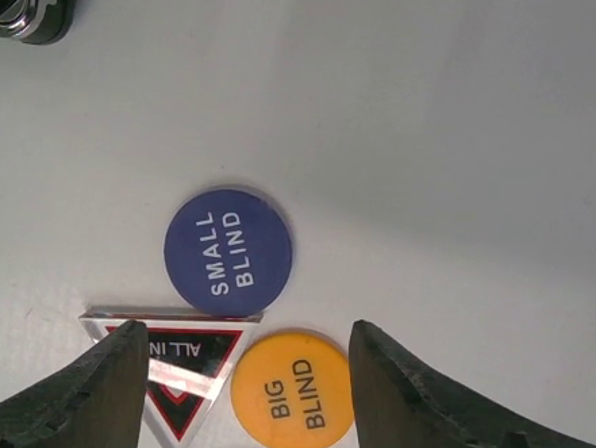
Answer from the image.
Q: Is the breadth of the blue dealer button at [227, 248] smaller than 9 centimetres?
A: yes
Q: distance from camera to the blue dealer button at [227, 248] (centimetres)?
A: about 21.3 centimetres
